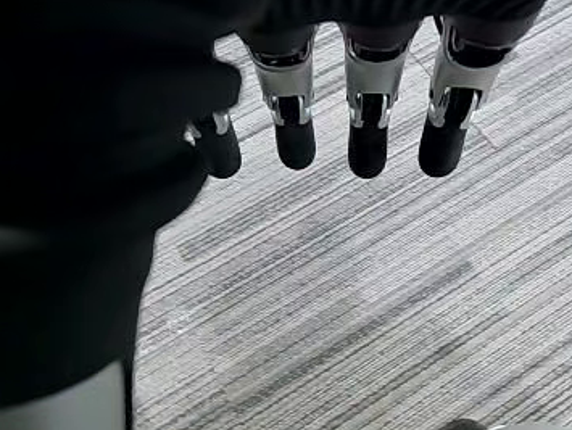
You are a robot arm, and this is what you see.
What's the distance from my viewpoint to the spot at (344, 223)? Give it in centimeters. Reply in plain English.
The camera sees the spot at (344, 223) at a depth of 61.6 cm.
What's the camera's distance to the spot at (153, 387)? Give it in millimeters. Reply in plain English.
Relative to the camera, the spot at (153, 387) sits at a depth of 562 mm.
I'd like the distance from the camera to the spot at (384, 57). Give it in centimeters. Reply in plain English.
Relative to the camera, the spot at (384, 57) sits at a depth of 13.3 cm.
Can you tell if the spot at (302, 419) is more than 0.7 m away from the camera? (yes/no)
no
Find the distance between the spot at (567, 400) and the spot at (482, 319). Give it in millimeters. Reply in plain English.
The distance of the spot at (567, 400) from the spot at (482, 319) is about 116 mm.
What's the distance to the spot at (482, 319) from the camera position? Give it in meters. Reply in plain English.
In this image, the depth of the spot at (482, 319) is roughly 0.545 m.
